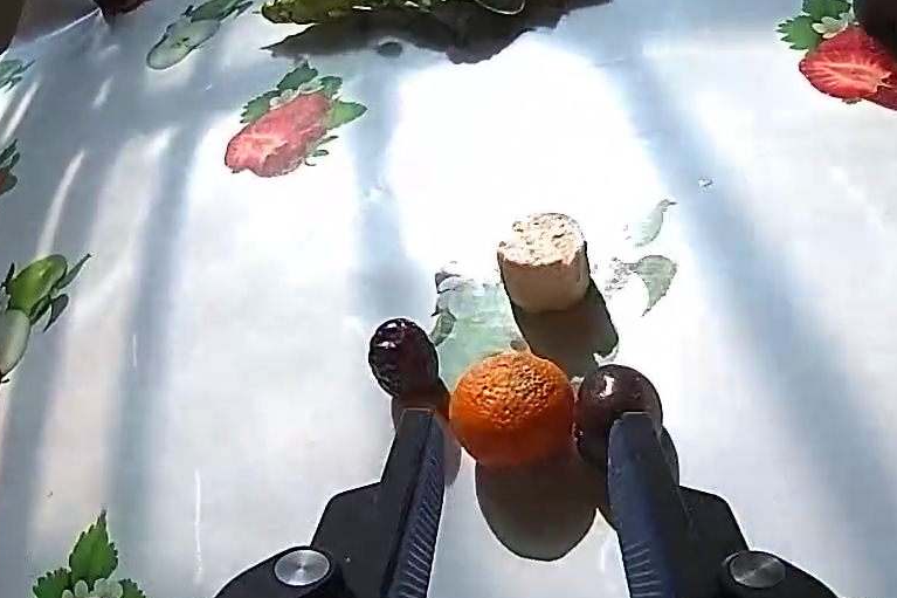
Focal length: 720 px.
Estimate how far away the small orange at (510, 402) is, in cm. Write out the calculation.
Physical span ≈ 2.9 cm
Endpoints: (499, 353), (524, 463)
Span in pixels = √((524 - 499)² + (463 - 353)²) = 113 px
Distance = focal length × physical span / span in pixels = 720 × 2.9 / 113 = 18.5 cm
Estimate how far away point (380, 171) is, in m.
0.287
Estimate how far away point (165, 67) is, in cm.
42.4
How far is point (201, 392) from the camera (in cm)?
23.3
